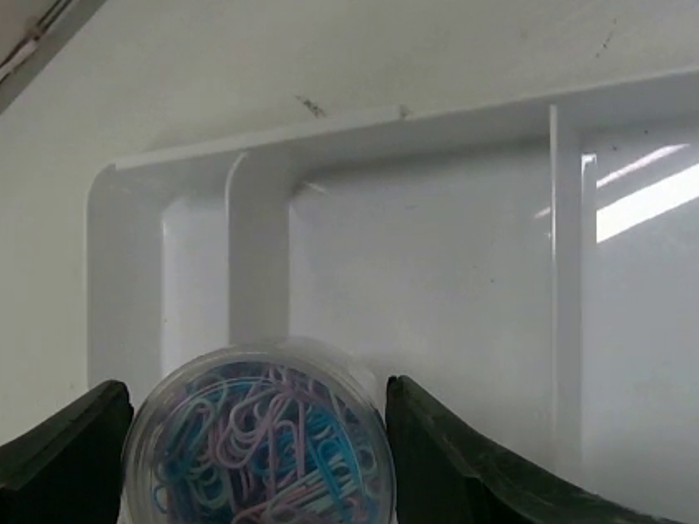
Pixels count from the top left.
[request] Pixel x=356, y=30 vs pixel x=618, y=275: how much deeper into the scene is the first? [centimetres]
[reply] Roughly 5.3 centimetres farther from the camera.
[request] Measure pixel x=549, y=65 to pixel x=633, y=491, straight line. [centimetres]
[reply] Around 12.6 centimetres, point to point.
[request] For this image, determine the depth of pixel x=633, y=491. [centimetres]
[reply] Pixel x=633, y=491 sits about 18.2 centimetres away.
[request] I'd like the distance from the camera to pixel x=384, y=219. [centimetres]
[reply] About 22.7 centimetres.
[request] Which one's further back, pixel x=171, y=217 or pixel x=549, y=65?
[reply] Pixel x=171, y=217, by depth.
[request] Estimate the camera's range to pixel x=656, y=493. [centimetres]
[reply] The camera is 18.0 centimetres from pixel x=656, y=493.
